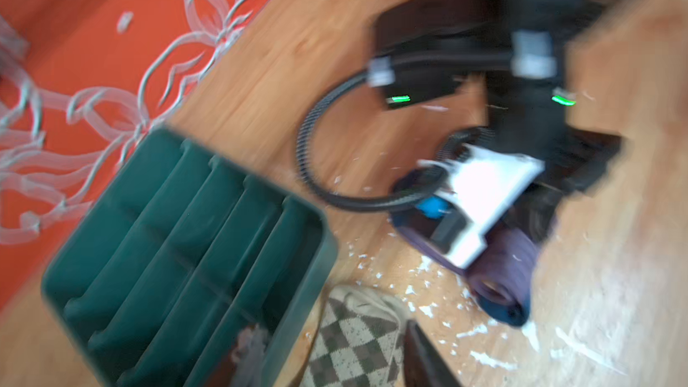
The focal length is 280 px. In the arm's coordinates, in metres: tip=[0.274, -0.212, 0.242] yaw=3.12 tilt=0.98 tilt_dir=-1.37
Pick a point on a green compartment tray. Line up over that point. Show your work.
Green compartment tray: at (233, 170)
Where the gripper would land: (393, 332)
Gap right in the image: about -0.167 m
Gap up in the image: about 0.166 m
Image right, in the arm's axes = (cos(yaw), sin(yaw)) = (cos(3.12), sin(3.12)) = (-1.000, 0.022)
Image up, in the arm's axes = (-sin(yaw), cos(yaw)) = (-0.022, -1.000)
Move = gap right * image right + gap up * image up = -0.167 * (-1.000, 0.022) + 0.166 * (-0.022, -1.000) = (0.163, -0.170) m
New position = tip + move = (0.274, -0.212) + (0.163, -0.170) = (0.437, -0.382) m
Distance to move = sqrt(0.163^2 + (-0.170)^2) = 0.236 m
Lined up before moving (within 0.02 m)? 0.236 >= 0.02, so no
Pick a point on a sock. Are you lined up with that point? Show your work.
Sock: at (349, 363)
Where the gripper would land: (393, 332)
Gap right in the image: about -0.045 m
Gap up in the image: about -0.026 m
Image right, in the arm's axes = (cos(yaw), sin(yaw)) = (cos(3.12), sin(3.12)) = (-1.000, 0.022)
Image up, in the arm's axes = (-sin(yaw), cos(yaw)) = (-0.022, -1.000)
Move = gap right * image right + gap up * image up = -0.045 * (-1.000, 0.022) + (-0.026) * (-0.022, -1.000) = (0.046, 0.025) m
New position = tip + move = (0.274, -0.212) + (0.046, 0.025) = (0.320, -0.187) m
Distance to move = sqrt(0.046^2 + 0.025^2) = 0.052 m
Lined up (within 0.02 m)? 0.052 >= 0.02, so no
